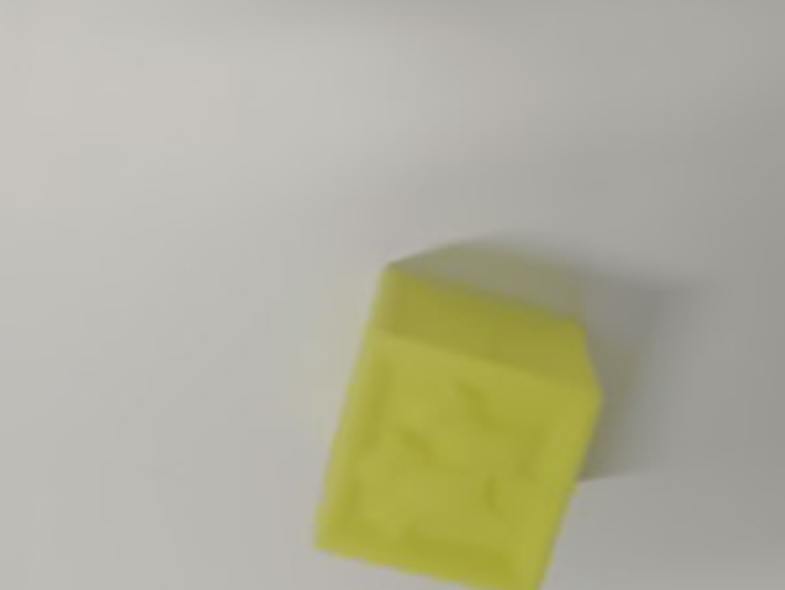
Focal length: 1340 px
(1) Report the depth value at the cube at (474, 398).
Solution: 0.299 meters.
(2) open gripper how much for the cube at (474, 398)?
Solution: 0.055 meters.
